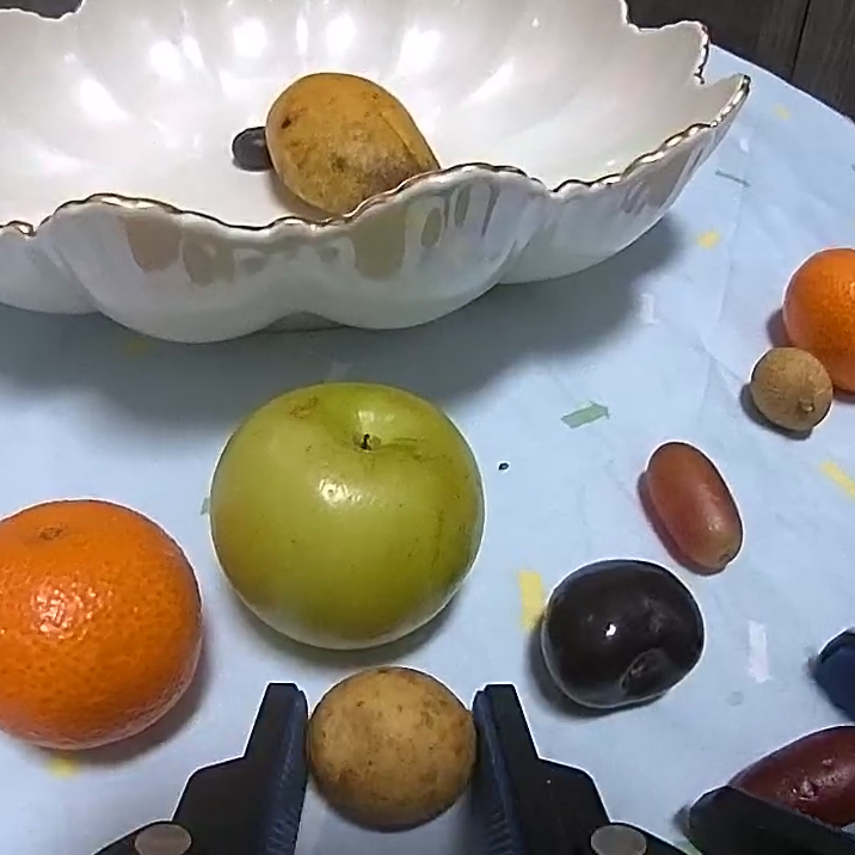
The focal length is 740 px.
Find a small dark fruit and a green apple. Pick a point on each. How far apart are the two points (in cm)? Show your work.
Small dark fruit: pixel (620, 638), depth ≈ 11.7 cm
Green apple: pixel (348, 492), depth ≈ 11.1 cm
Gap across the image ≈ 5.0 cm
Depth gap = 11.7 - 11.1 = 0.6 cm
Straight-line distance = sqrt(gap across the image^2 + depth gap^2) = sqrt(5.0^2 + 0.6^2) = 5.0 cm
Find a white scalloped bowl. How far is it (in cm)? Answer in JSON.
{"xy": [62, 168], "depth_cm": 23.7}
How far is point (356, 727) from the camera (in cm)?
10.7
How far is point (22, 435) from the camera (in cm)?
16.9
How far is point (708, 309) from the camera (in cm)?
20.4
